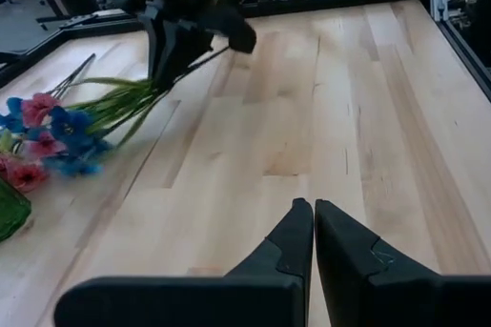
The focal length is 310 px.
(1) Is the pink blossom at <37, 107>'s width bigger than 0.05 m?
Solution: no
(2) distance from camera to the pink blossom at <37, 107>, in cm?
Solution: 31.4 cm
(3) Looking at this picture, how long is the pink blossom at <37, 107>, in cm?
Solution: 3.7 cm
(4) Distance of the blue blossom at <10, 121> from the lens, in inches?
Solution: 12.4 in
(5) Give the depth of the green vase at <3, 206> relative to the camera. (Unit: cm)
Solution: 27.4 cm
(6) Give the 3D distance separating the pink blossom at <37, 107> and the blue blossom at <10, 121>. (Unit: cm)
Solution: 3.2 cm
